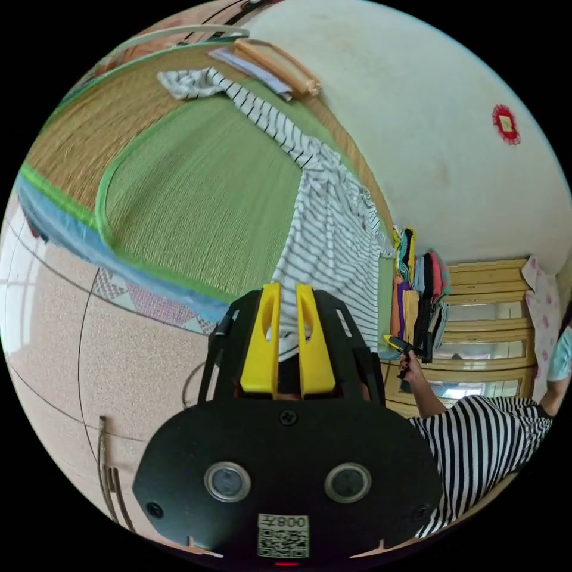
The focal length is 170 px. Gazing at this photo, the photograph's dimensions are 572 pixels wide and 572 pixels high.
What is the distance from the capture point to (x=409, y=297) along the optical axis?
0.93 metres

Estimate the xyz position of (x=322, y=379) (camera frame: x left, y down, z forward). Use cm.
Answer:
(-1.4, 3.7, 6.4)

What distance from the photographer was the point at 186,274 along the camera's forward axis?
0.20m

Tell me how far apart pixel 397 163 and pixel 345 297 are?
3.439 ft

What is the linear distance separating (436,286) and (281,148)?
1703 millimetres

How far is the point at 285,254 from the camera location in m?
0.32

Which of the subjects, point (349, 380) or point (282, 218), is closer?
point (349, 380)

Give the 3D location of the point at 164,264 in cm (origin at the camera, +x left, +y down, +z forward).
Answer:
(16.0, -3.5, 18.1)

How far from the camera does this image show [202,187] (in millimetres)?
209

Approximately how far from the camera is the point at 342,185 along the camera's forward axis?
1.731 ft

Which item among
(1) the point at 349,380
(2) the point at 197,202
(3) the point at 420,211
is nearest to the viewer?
(1) the point at 349,380

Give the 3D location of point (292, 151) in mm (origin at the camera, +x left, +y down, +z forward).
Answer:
(-9, -350, 335)

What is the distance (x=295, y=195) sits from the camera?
35.2cm

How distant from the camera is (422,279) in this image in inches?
50.79

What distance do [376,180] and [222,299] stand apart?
1.30 metres

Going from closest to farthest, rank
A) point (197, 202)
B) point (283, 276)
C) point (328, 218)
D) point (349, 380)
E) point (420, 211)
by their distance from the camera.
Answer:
point (349, 380)
point (197, 202)
point (283, 276)
point (328, 218)
point (420, 211)

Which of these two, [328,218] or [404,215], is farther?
[404,215]

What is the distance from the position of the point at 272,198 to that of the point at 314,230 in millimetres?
133

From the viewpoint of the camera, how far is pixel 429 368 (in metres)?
1.26

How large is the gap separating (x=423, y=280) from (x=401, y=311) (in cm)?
71.6

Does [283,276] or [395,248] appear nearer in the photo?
[283,276]

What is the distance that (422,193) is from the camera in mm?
880

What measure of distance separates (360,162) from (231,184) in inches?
35.89
